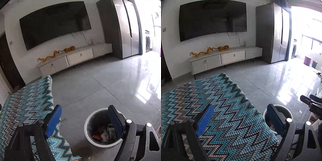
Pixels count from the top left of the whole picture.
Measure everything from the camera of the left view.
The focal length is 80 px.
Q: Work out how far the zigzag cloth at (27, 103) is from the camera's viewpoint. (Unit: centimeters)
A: 35.6 cm
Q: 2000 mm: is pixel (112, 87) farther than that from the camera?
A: No
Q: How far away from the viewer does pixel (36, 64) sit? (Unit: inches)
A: 61.2 in
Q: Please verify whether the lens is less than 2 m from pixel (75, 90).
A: Yes
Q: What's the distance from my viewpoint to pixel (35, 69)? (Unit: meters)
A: 1.610 m
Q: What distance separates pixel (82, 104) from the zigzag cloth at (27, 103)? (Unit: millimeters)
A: 621 mm
